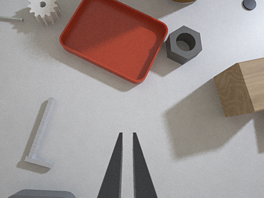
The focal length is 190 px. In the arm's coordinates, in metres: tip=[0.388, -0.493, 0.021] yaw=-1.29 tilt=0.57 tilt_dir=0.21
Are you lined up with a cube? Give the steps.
Cube: pixel (241, 87)
Spot straight below the gripper: (124, 139)
Gap right in the picture ≈ 0.119 m
Gap up in the picture ≈ 0.052 m
Picture right, in the arm's axes = (cos(yaw), sin(yaw)) = (cos(-1.29), sin(-1.29)) = (0.277, -0.961)
Picture up, in the arm's axes = (-sin(yaw), cos(yaw)) = (0.961, 0.277)
Move = gap right · picture right + gap up · picture up = 0.119 · (0.277, -0.961) + 0.052 · (0.961, 0.277) = (0.083, -0.100) m
New position = tip + move = (0.388, -0.493) + (0.083, -0.100) = (0.471, -0.593) m
Length of the move = √(0.083² + (-0.100)²) = 0.130 m
Lined up (within 0.02 m)? 0.130 ≥ 0.02, so no
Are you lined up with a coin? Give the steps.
Coin: pixel (249, 4)
Spot straight below the gripper: (124, 139)
Gap right in the picture ≈ 0.175 m
Gap up in the picture ≈ 0.185 m
Picture right, in the arm's axes = (cos(yaw), sin(yaw)) = (cos(-1.29), sin(-1.29)) = (0.277, -0.961)
Picture up, in the arm's axes = (-sin(yaw), cos(yaw)) = (0.961, 0.277)
Move = gap right · picture right + gap up · picture up = 0.175 · (0.277, -0.961) + 0.185 · (0.961, 0.277) = (0.226, -0.117) m
New position = tip + move = (0.388, -0.493) + (0.226, -0.117) = (0.614, -0.610) m
Length of the move = √(0.226² + (-0.117)²) = 0.254 m
Lined up (within 0.02 m)? 0.254 ≥ 0.02, so no
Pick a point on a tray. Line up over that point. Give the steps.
Tray: pixel (114, 38)
Spot straight below the gripper: (124, 139)
Gap right in the picture ≈ -0.013 m
Gap up in the picture ≈ 0.127 m
Picture right, in the arm's axes = (cos(yaw), sin(yaw)) = (cos(-1.29), sin(-1.29)) = (0.277, -0.961)
Picture up, in the arm's axes = (-sin(yaw), cos(yaw)) = (0.961, 0.277)
Move = gap right · picture right + gap up · picture up = -0.013 · (0.277, -0.961) + 0.127 · (0.961, 0.277) = (0.118, 0.048) m
New position = tip + move = (0.388, -0.493) + (0.118, 0.048) = (0.506, -0.445) m
Length of the move = √(0.118² + 0.048²) = 0.127 m
Lined up to begin with (within 0.02 m)? 0.127 ≥ 0.02, so no
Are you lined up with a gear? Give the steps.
Gear: pixel (45, 11)
Spot straight below the gripper: (124, 139)
Gap right in the picture ≈ -0.098 m
Gap up in the picture ≈ 0.152 m
Picture right, in the arm's axes = (cos(yaw), sin(yaw)) = (cos(-1.29), sin(-1.29)) = (0.277, -0.961)
Picture up, in the arm's axes = (-sin(yaw), cos(yaw)) = (0.961, 0.277)
Move = gap right · picture right + gap up · picture up = -0.098 · (0.277, -0.961) + 0.152 · (0.961, 0.277) = (0.119, 0.136) m
New position = tip + move = (0.388, -0.493) + (0.119, 0.136) = (0.507, -0.357) m
Length of the move = √(0.119² + 0.136²) = 0.181 m
Lined up (within 0.02 m)? 0.181 ≥ 0.02, so no
